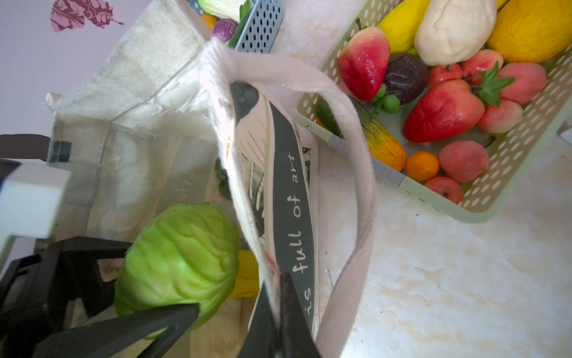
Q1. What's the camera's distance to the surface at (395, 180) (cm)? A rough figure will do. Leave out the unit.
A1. 19

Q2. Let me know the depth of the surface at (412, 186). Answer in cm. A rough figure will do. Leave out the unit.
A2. 19

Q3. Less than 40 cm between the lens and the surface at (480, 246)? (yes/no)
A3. Yes

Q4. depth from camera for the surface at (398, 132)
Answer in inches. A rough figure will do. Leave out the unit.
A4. 11

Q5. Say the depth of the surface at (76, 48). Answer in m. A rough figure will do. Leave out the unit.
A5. 0.44

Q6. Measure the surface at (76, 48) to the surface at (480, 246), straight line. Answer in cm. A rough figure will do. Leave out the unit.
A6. 81

